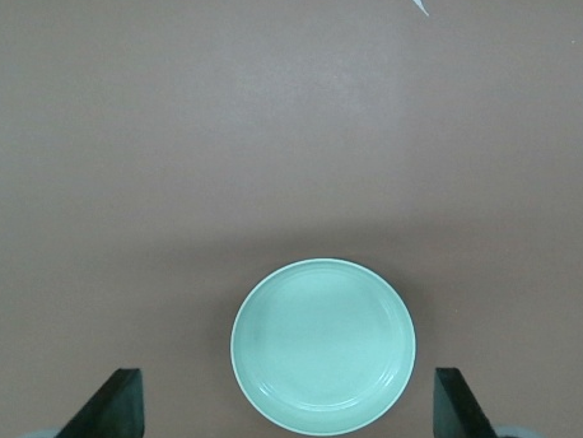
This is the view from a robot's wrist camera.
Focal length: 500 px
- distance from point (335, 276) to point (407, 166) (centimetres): 14.3
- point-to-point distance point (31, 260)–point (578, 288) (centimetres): 60.7
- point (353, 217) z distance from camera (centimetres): 53.5
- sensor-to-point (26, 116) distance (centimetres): 53.1
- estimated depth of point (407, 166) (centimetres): 52.4
